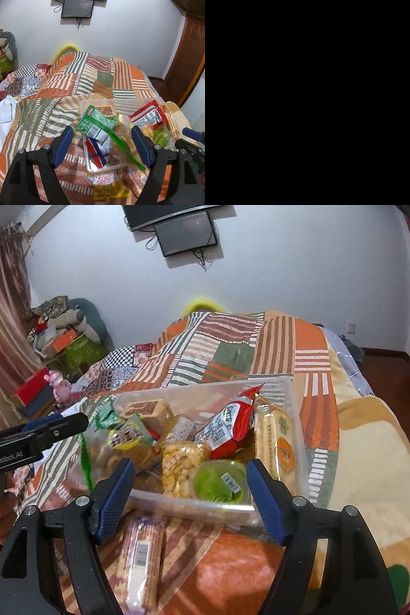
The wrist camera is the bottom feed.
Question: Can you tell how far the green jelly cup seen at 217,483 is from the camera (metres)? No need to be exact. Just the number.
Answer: 0.16

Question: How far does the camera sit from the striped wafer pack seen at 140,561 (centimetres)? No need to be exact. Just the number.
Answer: 14

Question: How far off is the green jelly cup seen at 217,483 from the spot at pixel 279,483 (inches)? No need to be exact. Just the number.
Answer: 3

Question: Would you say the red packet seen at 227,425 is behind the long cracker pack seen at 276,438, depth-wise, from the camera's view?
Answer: Yes.

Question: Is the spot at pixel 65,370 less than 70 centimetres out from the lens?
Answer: No.

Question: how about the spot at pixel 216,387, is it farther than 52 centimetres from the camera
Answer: No.

